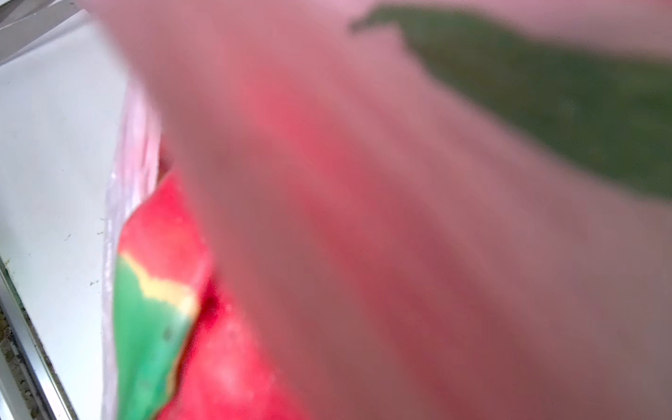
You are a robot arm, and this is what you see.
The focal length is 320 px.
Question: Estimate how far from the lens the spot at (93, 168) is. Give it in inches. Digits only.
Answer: 8.5

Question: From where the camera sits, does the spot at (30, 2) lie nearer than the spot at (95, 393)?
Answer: no

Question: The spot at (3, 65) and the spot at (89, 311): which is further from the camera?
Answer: spot at (3, 65)

